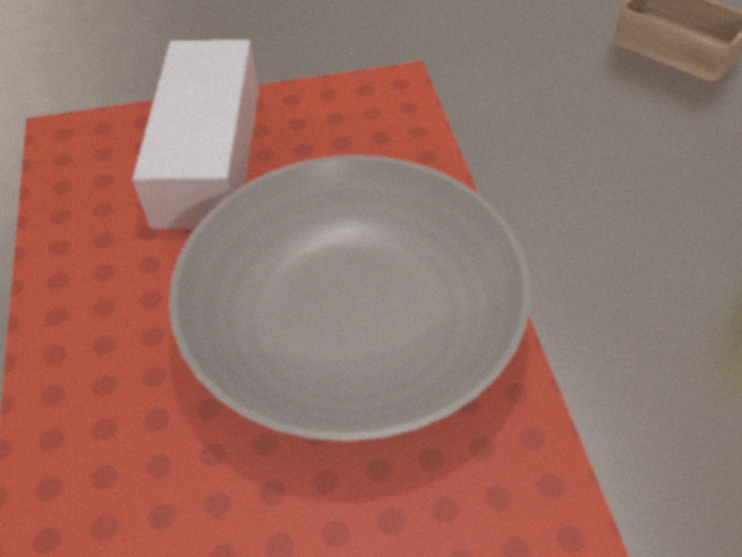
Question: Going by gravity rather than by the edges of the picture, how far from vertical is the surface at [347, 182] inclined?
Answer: About 42°

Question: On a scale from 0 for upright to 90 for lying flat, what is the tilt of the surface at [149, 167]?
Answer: About 90°

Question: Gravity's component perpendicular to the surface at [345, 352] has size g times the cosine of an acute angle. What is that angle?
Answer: About 0°

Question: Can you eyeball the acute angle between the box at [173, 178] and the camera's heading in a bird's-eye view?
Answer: About 2°

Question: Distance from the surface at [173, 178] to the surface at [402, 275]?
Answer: About 11 cm

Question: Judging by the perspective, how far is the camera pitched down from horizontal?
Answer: About 51°

